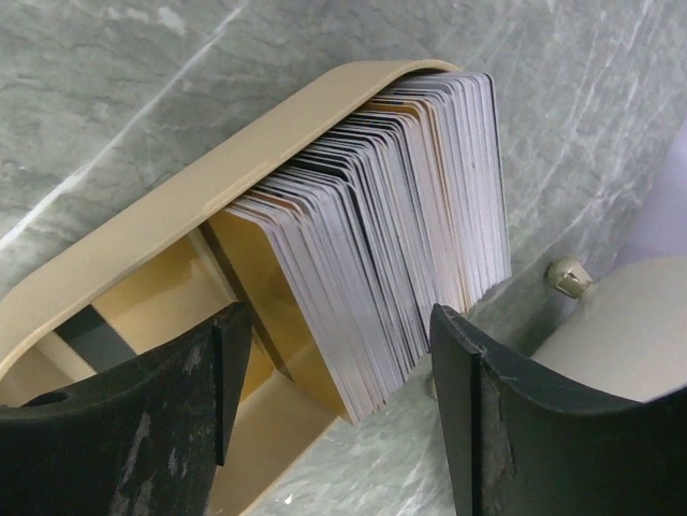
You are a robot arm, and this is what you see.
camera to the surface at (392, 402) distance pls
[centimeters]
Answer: About 27.3 cm.
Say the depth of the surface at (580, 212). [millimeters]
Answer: 337 mm from the camera.
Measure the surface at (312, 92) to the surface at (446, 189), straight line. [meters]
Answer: 0.055 m
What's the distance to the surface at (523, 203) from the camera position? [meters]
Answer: The depth is 0.288 m.
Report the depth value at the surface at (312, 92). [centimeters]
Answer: 15.6 cm from the camera.
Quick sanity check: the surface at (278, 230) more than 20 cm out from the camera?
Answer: No.
